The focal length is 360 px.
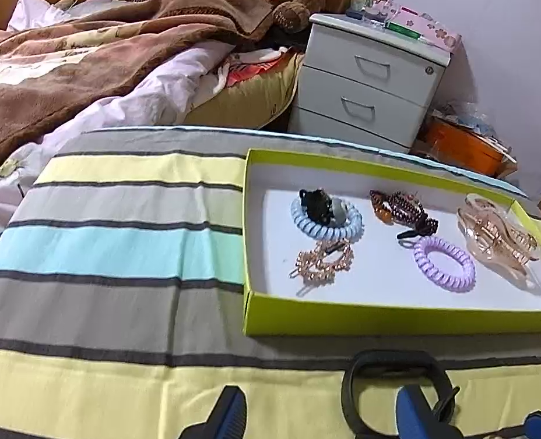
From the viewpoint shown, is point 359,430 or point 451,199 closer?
point 359,430

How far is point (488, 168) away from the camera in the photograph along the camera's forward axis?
3.593ft

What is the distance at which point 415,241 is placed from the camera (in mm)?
268

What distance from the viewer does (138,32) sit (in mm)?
876

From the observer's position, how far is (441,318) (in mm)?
184

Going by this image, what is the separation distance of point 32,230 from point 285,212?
0.635 ft

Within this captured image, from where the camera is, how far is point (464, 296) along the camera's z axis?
0.754ft

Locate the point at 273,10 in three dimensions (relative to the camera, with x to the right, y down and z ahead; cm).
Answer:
(-1.6, -69.6, 103.8)

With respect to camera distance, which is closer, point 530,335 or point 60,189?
point 530,335

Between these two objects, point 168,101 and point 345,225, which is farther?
point 168,101

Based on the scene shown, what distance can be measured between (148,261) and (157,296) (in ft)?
0.095

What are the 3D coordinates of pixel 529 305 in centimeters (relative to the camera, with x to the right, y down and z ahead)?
(21.6, 6.2, 23.7)

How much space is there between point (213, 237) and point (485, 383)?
203 mm

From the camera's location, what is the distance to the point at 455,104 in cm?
120.1

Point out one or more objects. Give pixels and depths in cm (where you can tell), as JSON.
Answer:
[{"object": "gold hair clip", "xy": [323, 260], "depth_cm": 23.3}, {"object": "brown blanket", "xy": [4, 81]}, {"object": "lime-green tray", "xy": [400, 320], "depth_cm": 18.3}, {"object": "striped cloth", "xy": [103, 308], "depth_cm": 18.4}, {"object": "black wristband", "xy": [372, 396], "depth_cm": 16.4}, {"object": "white nightstand", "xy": [372, 81], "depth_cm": 93.4}]

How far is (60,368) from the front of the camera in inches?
5.97

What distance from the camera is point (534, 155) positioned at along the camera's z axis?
3.809 ft

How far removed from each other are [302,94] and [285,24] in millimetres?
234
